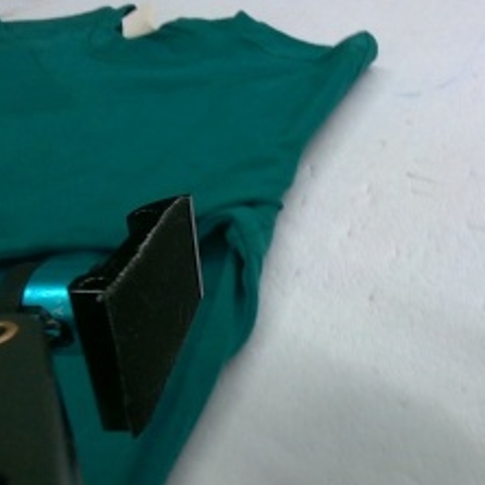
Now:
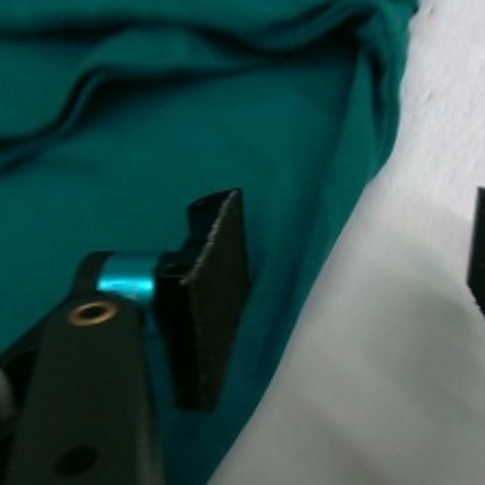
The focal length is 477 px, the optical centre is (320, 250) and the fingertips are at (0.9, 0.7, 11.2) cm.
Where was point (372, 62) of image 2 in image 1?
[236, 257]
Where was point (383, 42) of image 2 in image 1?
[240, 242]
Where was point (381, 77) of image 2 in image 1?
[242, 269]
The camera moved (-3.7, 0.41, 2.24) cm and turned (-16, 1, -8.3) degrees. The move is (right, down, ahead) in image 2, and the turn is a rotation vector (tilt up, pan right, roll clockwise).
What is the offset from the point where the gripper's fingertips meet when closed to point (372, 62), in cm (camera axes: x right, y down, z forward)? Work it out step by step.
Match in image 1: (236, 257)
Lens distortion: small
With the camera's turn undone = (236, 257) rotated by (16, -1, 8.3) degrees = (234, 107)
Shift in x = 234 - 372 = -138 px
Pixels from centre = 234 - 320 = -86 px
Depth = (focal length · move right - pixels from centre · move ahead) / shift = (477 · (-3.7) - (-86) · 2.24) / (-138) = (-1764.9 - (-192.64)) / (-138) = -1572.26 / (-138) = 11.4 cm
Right of the camera = (x - centre x) · depth / focal length = (372 - 320) · 11.4 / 477 = 1.2 cm
Down from the camera = (y - centre y) · depth / focal length = (62 - 250) · 11.4 / 477 = -4.5 cm
From the fingertips = (right, down, depth) - fingertips = (1.2, -4.5, 11.4) - (0.9, 0.7, 11.2) = (0.3, -5.2, 0.2) cm
Would closing now pinch that exact spot? no
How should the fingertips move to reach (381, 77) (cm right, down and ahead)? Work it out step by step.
Match in image 1: (242, 269)
Lens distortion: small
With the camera's turn undone = (242, 269) rotated by (16, -1, 8.3) degrees = (239, 121)
Shift in x = 239 - 381 = -142 px
Pixels from centre = 239 - 320 = -81 px
Depth = (focal length · move right - pixels from centre · move ahead) / shift = (477 · (-3.7) - (-81) · 2.24) / (-142) = (-1764.9 - (-181.44)) / (-142) = -1583.46 / (-142) = 11.2 cm
Right of the camera = (x - centre x) · depth / focal length = (381 - 320) · 11.2 / 477 = 1.4 cm
Down from the camera = (y - centre y) · depth / focal length = (77 - 250) · 11.2 / 477 = -4.1 cm
From the fingertips = (right, down, depth) - fingertips = (1.4, -4.1, 11.2) - (0.9, 0.7, 11.2) = (0.5, -4.8, 0.0) cm
Would closing now pinch that exact spot? no
